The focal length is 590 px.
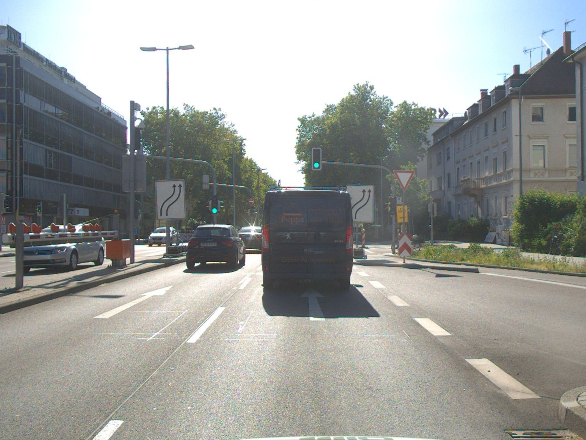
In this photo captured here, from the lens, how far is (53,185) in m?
63.9

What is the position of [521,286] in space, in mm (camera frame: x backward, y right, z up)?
(-13384, 5248, -1443)

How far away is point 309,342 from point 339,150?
69.8 m

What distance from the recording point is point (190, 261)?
62.4 feet

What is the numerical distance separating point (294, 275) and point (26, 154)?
52.2 metres

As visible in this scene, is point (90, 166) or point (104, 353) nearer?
point (104, 353)

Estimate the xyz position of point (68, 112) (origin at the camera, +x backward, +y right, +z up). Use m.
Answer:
(-67.95, -25.38, 11.58)

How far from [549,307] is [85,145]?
70.3 metres

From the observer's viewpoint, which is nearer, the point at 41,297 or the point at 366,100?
the point at 41,297

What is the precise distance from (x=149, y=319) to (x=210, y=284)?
17.4 feet

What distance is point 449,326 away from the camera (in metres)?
8.82

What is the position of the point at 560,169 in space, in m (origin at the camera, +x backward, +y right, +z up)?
(-47.37, 21.75, 3.92)

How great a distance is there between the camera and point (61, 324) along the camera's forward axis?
9.07 metres

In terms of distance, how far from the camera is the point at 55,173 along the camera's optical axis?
213 feet

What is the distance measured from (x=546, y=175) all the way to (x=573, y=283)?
37.1m

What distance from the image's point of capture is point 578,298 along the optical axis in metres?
11.1

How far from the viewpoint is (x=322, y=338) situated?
311 inches

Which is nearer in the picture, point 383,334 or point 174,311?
point 383,334

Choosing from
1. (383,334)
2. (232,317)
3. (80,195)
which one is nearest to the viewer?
(383,334)

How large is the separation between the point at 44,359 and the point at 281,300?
18.2ft

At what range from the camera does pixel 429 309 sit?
34.4 feet

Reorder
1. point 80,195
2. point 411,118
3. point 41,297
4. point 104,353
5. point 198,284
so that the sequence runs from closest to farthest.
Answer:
point 104,353
point 41,297
point 198,284
point 80,195
point 411,118

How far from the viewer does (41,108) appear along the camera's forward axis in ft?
202
